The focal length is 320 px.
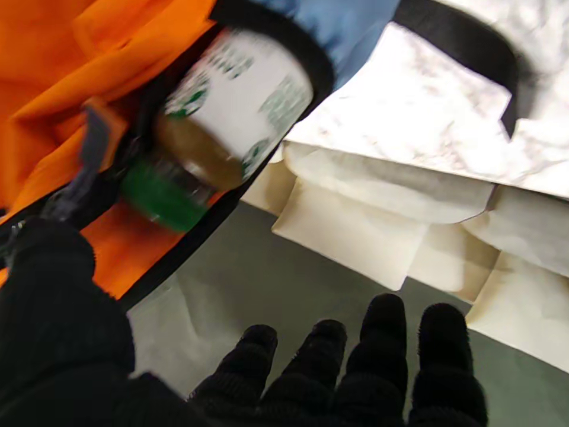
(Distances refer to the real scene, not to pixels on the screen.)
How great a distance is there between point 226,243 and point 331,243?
247 mm

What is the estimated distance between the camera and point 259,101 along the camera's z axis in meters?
0.139

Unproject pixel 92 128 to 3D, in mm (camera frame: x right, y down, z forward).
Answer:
(-71, -31, 118)

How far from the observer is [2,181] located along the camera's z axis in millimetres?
216

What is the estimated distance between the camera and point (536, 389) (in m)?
0.508

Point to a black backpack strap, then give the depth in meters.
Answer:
[466, 47], 0.221 meters

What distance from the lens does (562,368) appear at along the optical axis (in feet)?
1.634

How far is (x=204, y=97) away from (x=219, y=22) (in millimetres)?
31

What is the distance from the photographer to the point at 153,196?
0.460 feet

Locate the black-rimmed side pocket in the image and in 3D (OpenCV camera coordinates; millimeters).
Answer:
[311, 65], at (11, -63, 142)

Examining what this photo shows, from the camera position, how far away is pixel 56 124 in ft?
0.462

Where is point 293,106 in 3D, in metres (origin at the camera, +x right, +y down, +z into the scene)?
(0.004, -0.048, 0.148)

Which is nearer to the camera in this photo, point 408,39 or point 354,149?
point 408,39

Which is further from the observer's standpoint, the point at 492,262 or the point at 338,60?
the point at 492,262

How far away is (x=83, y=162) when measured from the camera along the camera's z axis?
4.85 inches

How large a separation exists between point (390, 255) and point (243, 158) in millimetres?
569

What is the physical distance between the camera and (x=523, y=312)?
21.12 inches

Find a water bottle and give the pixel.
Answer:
[235,107]

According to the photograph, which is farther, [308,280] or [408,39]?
[308,280]

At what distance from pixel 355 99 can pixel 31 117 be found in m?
0.308
